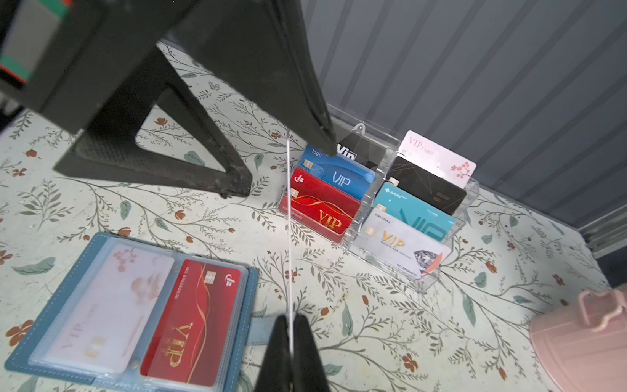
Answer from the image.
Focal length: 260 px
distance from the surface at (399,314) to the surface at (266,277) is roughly 0.15 meters
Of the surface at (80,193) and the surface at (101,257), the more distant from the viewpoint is the surface at (80,193).
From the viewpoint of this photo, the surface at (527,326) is 0.34 meters away.
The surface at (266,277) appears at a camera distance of 0.27 meters.
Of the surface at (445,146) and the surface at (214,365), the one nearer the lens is the surface at (214,365).
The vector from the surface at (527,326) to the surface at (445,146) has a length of 0.30 meters.
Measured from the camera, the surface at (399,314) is 0.29 meters away.
